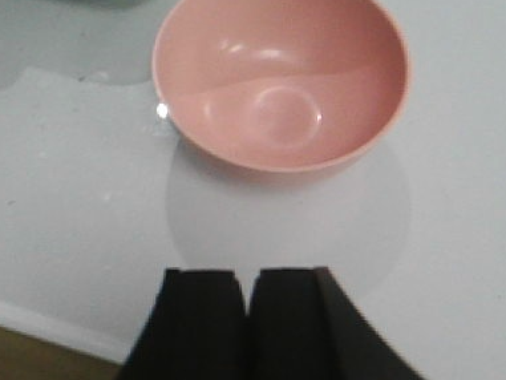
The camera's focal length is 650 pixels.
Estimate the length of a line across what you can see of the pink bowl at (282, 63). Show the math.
Actual size ≈ 13.6 cm
Edge pixels: (153, 68), (408, 68)
Size in the image = 408 - 153 = 255 px
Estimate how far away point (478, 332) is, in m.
0.329
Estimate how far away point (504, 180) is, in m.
0.375
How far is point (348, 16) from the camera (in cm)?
37.6
